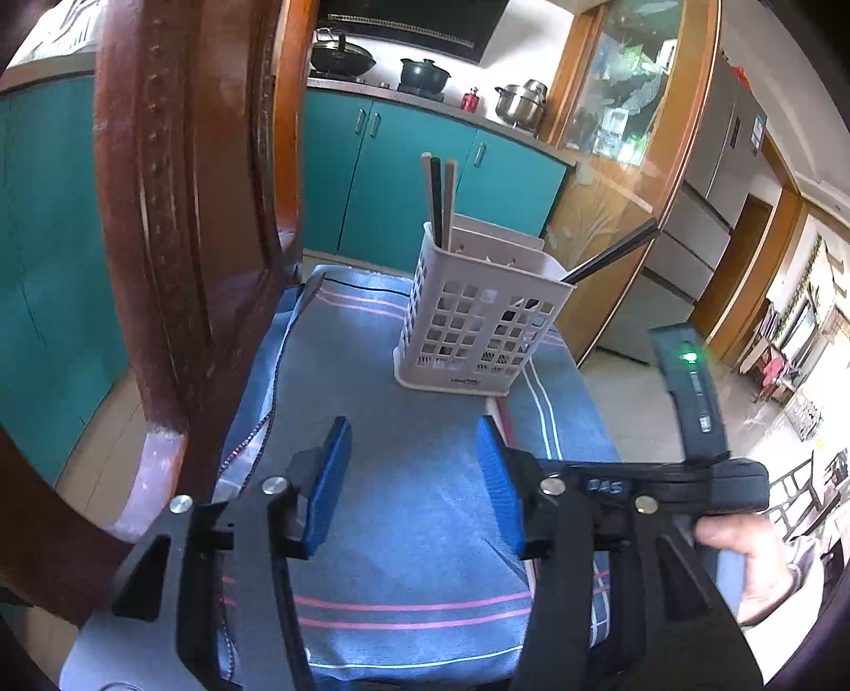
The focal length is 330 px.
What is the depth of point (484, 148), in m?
0.915
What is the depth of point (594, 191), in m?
0.828
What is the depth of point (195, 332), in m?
0.135
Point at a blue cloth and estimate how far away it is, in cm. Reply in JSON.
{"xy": [414, 591], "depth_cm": 17.1}
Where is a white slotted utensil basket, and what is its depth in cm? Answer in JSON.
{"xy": [485, 301], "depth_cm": 24.9}
